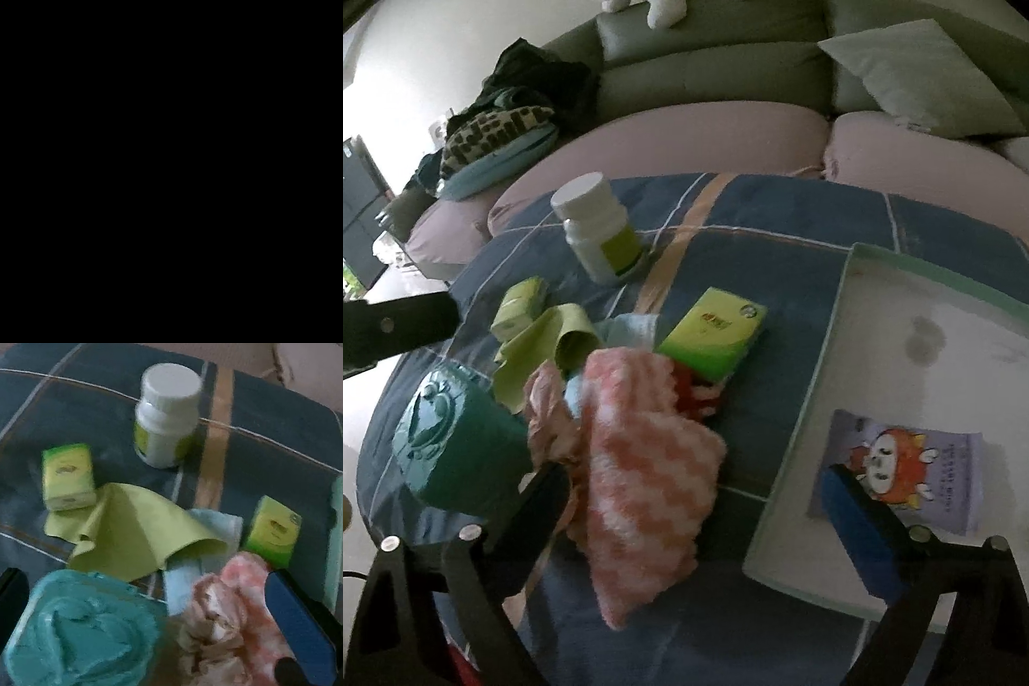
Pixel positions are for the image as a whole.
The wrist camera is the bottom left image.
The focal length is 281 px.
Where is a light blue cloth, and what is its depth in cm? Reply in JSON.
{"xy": [219, 524], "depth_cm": 23.5}
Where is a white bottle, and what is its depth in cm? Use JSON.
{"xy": [169, 419], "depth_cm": 22.8}
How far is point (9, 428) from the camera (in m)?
0.28
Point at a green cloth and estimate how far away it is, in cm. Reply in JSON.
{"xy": [142, 533], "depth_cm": 24.0}
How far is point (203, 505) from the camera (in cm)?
26.4
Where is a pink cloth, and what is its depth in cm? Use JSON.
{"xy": [229, 638], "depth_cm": 14.5}
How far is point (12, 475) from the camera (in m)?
0.26
